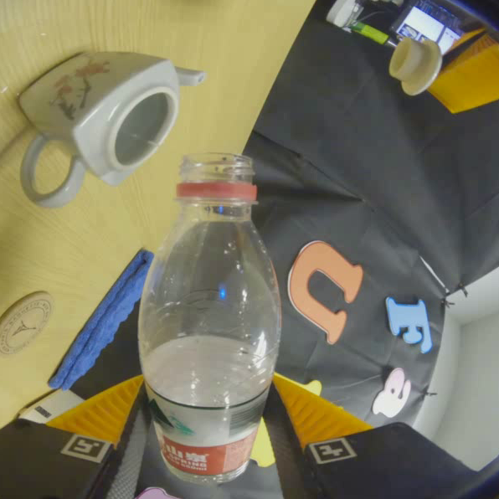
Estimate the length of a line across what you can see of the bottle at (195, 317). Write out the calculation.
Actual size: about 5.4 cm
Edge pixels: (139, 315), (280, 322)
Size in pixels = sqrt((280 - 139)^2 + (322 - 315)^2) = 141 px
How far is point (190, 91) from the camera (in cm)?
29.0
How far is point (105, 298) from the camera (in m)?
0.527
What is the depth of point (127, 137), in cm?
13.1
